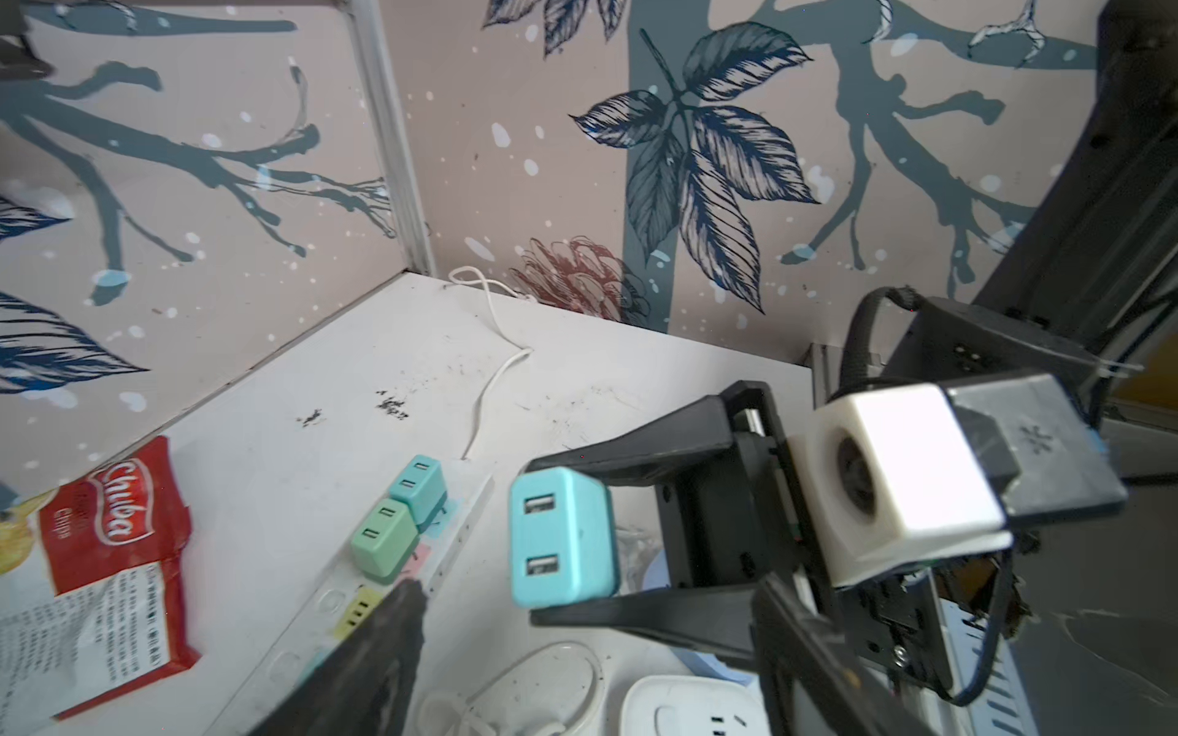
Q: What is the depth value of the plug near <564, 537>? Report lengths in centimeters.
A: 13.4 centimeters
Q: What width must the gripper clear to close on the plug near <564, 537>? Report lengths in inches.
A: 1.5 inches
